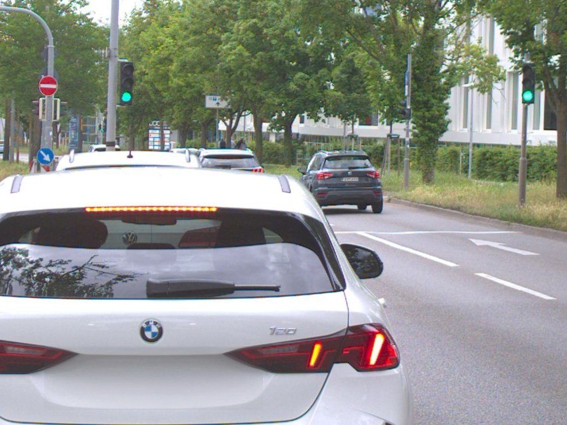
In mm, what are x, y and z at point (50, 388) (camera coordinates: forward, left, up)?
(6196, 738, -552)

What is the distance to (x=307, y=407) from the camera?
246 inches

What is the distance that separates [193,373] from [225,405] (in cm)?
16

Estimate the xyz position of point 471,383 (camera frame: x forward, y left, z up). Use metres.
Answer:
(13.74, -1.30, -1.18)

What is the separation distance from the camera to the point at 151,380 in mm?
6189

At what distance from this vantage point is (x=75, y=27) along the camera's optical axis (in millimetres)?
65035

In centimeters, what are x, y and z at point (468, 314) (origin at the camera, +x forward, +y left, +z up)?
(1935, -181, -99)

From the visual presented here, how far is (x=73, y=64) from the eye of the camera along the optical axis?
6356 centimetres

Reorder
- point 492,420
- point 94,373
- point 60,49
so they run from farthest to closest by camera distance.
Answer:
point 60,49, point 492,420, point 94,373

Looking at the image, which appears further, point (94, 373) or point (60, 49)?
point (60, 49)

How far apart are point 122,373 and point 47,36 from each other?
59.1 meters

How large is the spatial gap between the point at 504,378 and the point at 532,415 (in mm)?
1946

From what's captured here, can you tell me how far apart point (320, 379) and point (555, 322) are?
495 inches

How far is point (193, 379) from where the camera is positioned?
622 cm

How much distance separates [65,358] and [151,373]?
0.28 metres

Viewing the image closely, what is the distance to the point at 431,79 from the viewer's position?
6519cm

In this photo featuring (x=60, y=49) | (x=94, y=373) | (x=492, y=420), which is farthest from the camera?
(x=60, y=49)

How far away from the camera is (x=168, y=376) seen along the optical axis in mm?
6268

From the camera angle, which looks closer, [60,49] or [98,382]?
[98,382]

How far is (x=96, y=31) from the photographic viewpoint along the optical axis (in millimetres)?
66369

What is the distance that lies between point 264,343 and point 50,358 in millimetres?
673

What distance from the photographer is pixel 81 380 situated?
19.9 ft
